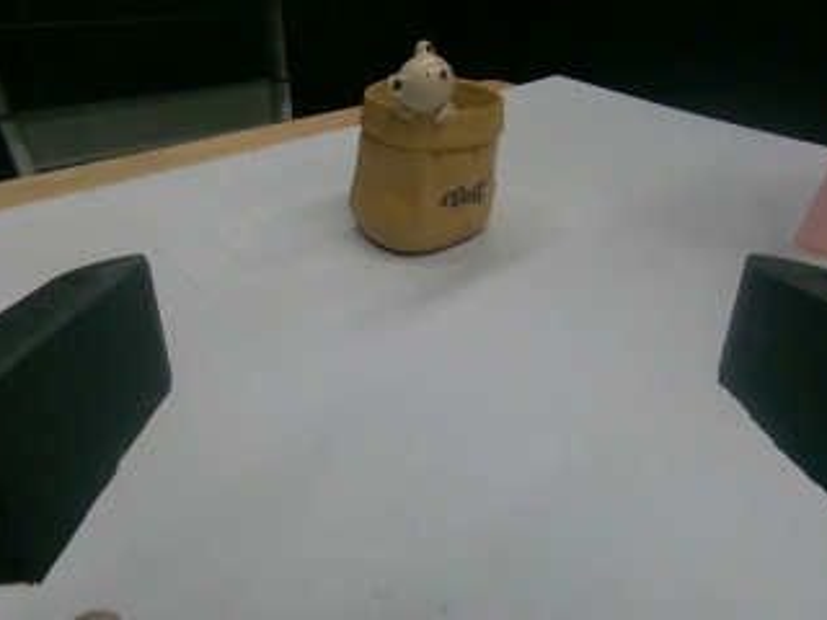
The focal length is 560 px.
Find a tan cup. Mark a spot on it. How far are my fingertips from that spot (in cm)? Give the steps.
Where the fingertips would meet: at (441, 286), depth ≈ 10.8 cm
Tan cup: at (425, 161), depth ≈ 28.2 cm
Ahead = object depth - fingertip depth = 28.2 - 10.8 = 17.4 cm
Right of the fingertips ≈ -0.1 cm
Down from the fingertips ≈ -7.1 cm
Straight-line distance = sqrt(ahead^2 + right^2 + down^2) = sqrt(17.4^2 + (-0.1)^2 + (-7.1)^2) = 18.8 cm
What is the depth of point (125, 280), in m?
0.077
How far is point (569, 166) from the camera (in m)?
0.439
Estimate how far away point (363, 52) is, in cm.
189.7
